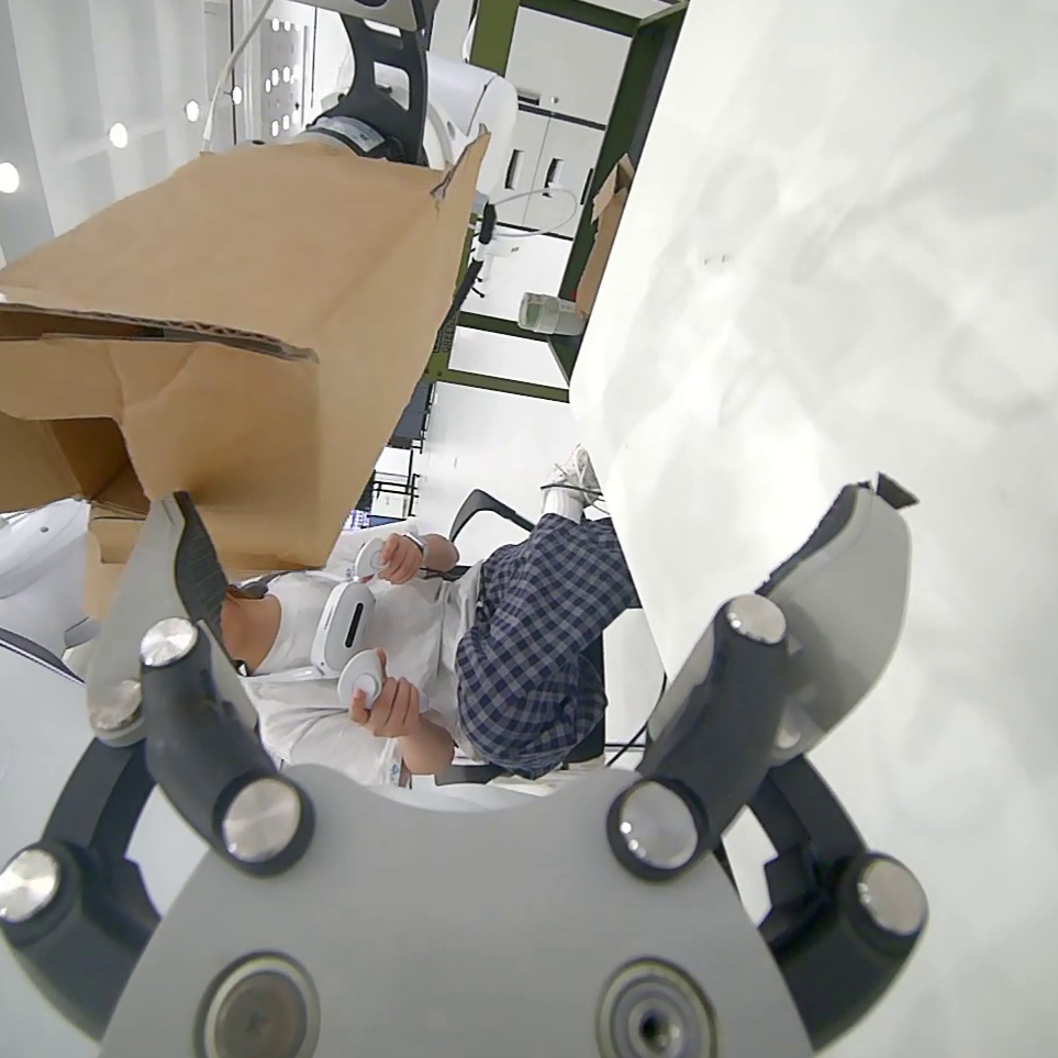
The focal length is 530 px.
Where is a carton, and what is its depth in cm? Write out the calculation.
Position in the image: (609, 202)
Edge pixels: (577, 305), (623, 156)
Size in the image = √((623 − 577)² + (305 − 156)²) = 156 px
True size ≈ 29.9 cm
Distance from the camera = focal length × true size ÷ size in the image = 530 × 29.9 ÷ 156 = 101.6 cm
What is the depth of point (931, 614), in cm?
19.7
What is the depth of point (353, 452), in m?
0.135
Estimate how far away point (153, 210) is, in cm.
13.3
